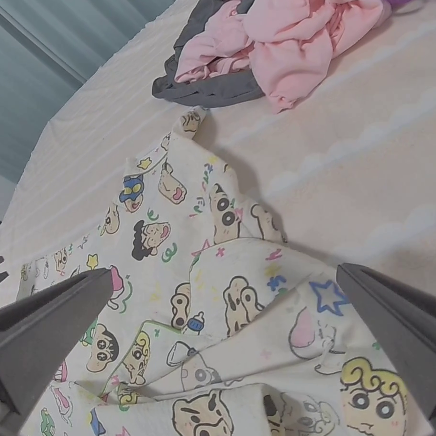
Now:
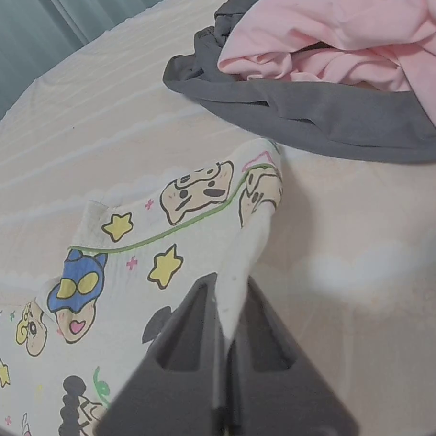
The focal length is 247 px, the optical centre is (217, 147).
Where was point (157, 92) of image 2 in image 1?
[151, 102]
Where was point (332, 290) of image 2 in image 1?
[223, 149]
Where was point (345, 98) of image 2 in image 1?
[226, 79]
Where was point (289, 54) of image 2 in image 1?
[205, 66]
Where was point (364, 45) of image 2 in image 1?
[231, 53]
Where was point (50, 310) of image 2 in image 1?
[121, 202]
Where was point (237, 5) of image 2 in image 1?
[183, 40]
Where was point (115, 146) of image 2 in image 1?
[134, 136]
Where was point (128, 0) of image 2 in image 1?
[109, 34]
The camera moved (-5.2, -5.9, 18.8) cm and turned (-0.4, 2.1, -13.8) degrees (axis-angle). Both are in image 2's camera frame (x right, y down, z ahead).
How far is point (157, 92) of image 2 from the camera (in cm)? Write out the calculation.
Match in image 1: (151, 102)
Lens distortion: small
Without the rotation = (151, 102) rotated by (0.4, -2.1, 13.8) degrees = (154, 84)
Disparity in y = 84 - 92 = -8 px, too small to triangulate
Estimated depth: about 28.5 cm
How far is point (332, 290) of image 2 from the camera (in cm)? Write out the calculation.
Match in image 1: (223, 149)
Lens distortion: too large to triangulate
Estimated depth: about 8.9 cm
